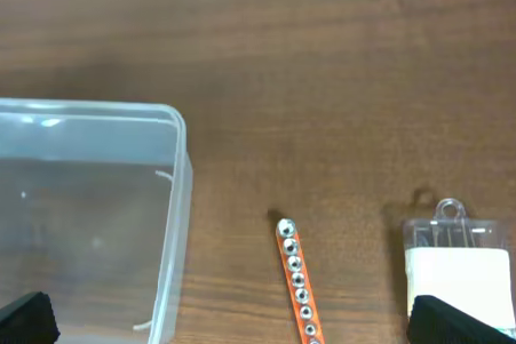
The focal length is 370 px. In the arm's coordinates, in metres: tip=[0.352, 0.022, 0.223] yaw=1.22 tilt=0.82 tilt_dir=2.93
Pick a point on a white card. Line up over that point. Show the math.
White card: pixel (458, 271)
Going straight down, the gripper lands at: (269, 322)
Offset right in the picture: about 0.140 m
Offset up in the picture: about 0.034 m
Picture right, in the arm's axes = (cos(yaw), sin(yaw)) = (cos(1.22), sin(1.22)) = (0.344, 0.939)
Picture up, in the arm's axes = (-sin(yaw), cos(yaw)) = (-0.939, 0.344)
Move = offset right * picture right + offset up * picture up = 0.140 * (0.344, 0.939) + 0.034 * (-0.939, 0.344) = (0.016, 0.143) m
Goal = tip + move = (0.352, 0.022) + (0.016, 0.143) = (0.368, 0.165) m
Distance to move = sqrt(0.016^2 + 0.143^2) = 0.144 m
Already lined up (within 0.02 m)? 0.144 >= 0.02, so no
